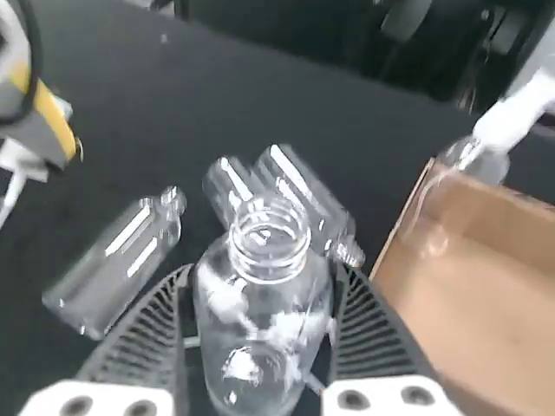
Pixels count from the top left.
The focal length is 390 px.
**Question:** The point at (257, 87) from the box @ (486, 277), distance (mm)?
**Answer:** 257 mm

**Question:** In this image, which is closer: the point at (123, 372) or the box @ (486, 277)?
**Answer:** the point at (123, 372)

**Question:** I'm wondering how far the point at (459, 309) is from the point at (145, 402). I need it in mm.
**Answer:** 246 mm

